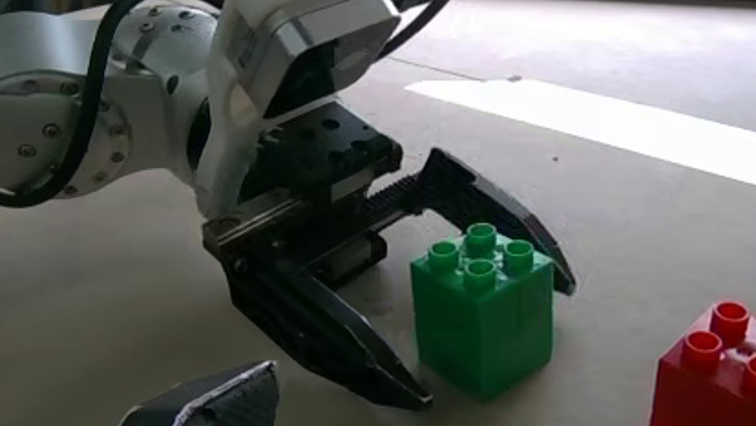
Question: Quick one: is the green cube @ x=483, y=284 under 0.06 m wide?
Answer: Yes

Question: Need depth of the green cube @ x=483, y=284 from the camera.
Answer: Roughly 215 mm.

